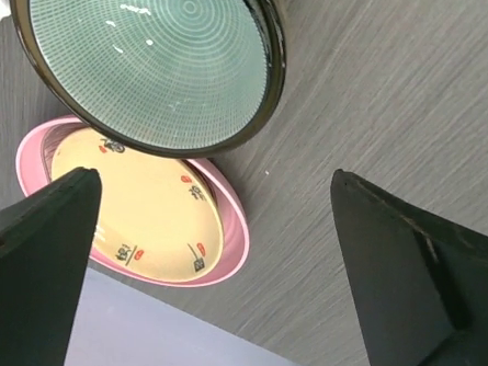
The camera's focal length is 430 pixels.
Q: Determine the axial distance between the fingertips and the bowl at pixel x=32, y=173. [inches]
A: 4.4 inches
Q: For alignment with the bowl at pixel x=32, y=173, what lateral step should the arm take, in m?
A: left 0.152 metres
